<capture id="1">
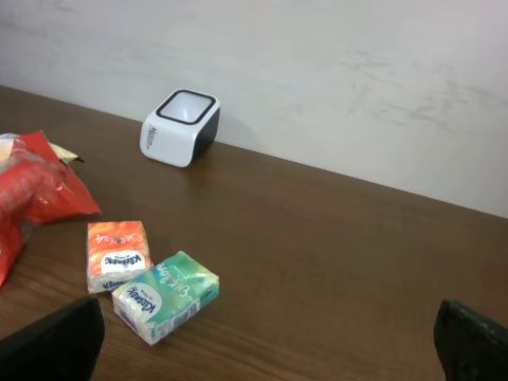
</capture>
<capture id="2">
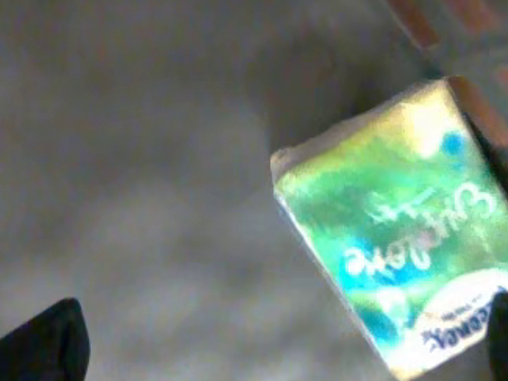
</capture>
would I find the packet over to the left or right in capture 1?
left
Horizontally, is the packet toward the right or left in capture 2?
right
